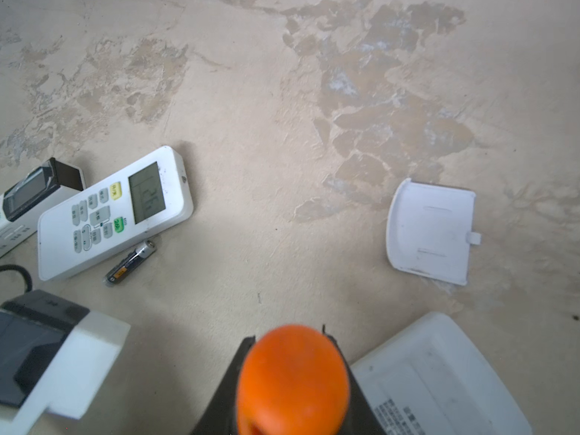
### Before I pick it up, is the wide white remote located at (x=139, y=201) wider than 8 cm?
no

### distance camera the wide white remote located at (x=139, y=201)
182 mm

